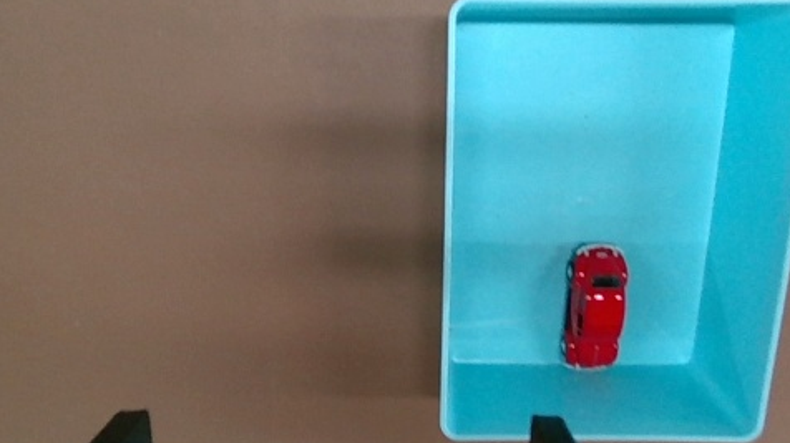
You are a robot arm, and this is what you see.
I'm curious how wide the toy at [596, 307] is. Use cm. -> roughly 4.7 cm
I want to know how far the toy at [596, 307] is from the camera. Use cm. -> roughly 52.1 cm
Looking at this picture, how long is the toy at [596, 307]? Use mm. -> roughly 108 mm
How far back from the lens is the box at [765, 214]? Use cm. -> roughly 46.4 cm
